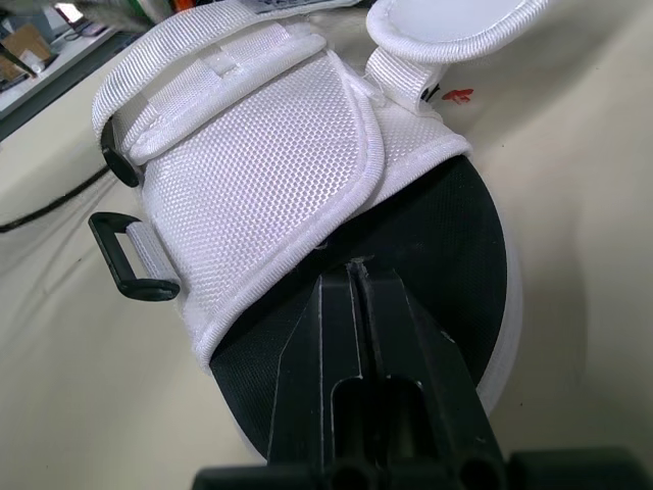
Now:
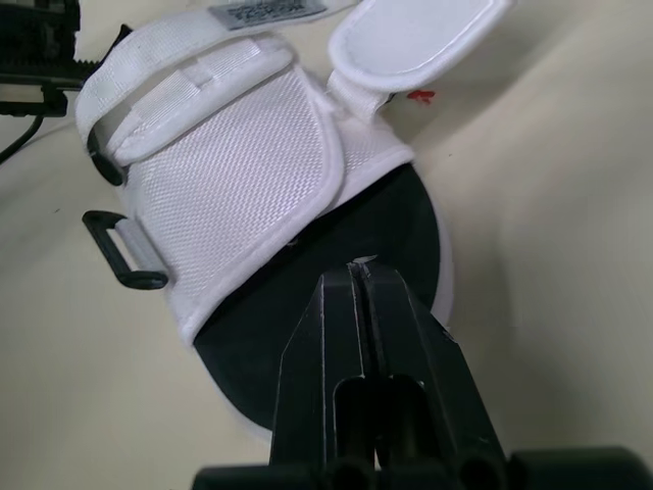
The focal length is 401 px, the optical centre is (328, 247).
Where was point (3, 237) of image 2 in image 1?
[17, 297]
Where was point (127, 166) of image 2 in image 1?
moved
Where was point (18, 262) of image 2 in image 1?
[31, 323]
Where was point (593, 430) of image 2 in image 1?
out of view
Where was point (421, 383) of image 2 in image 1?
on the gripper
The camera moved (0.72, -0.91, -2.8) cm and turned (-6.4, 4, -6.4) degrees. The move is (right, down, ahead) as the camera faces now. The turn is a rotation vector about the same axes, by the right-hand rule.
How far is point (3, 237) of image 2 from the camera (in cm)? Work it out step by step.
In image 1: (17, 297)
Lens distortion: small
With the camera's turn undone = (17, 297) rotated by (6.4, -4, 6.4) degrees = (-31, 215)
Parallax in x = -31 - 3 = -34 px
Pixels from centre = -31 - 328 = -359 px
Depth = (focal length * move right - pixels from centre * move ahead) / parallax = (401 * 0.72 - (-359) * (-2.8)) / (-34) = (288.72 - 1005.2) / (-34) = -716.48 / (-34) = 21.1 cm
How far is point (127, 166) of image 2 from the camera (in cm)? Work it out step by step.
In image 1: it moved, so can't triangulate
Depth by eye ~ 13.9 cm
